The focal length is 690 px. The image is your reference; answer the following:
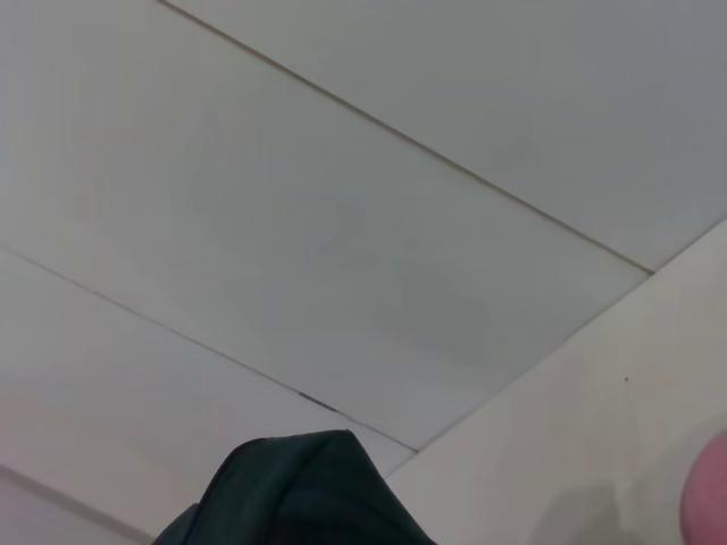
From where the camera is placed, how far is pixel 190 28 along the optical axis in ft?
1.47

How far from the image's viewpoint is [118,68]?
19.27 inches

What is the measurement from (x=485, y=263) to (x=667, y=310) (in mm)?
132

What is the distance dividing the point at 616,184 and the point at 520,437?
0.22m

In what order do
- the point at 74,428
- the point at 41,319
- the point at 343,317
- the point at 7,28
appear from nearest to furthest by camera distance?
the point at 7,28, the point at 343,317, the point at 41,319, the point at 74,428

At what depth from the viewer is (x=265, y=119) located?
482 millimetres

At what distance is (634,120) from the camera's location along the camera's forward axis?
0.40 m

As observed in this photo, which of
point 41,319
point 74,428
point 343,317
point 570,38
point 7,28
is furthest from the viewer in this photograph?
point 74,428

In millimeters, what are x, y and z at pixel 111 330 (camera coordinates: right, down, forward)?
(-288, 62, 769)

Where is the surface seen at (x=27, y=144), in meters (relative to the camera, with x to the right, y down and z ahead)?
(-0.286, -0.109, 0.580)

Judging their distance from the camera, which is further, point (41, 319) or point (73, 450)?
point (73, 450)

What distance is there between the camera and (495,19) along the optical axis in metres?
0.38

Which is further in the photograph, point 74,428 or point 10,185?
point 74,428

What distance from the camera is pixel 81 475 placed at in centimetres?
117.9

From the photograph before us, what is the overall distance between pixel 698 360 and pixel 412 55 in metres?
0.24

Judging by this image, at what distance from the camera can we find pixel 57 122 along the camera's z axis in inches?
21.61

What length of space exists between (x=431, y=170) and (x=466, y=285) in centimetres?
11.2

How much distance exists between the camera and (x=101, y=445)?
3.439 feet

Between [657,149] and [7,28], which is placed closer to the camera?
[657,149]

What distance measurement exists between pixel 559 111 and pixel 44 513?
1.31 metres

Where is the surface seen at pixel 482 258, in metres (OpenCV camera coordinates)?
(0.083, -0.013, 0.515)

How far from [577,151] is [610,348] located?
14.6 cm

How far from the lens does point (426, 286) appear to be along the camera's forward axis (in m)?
0.56
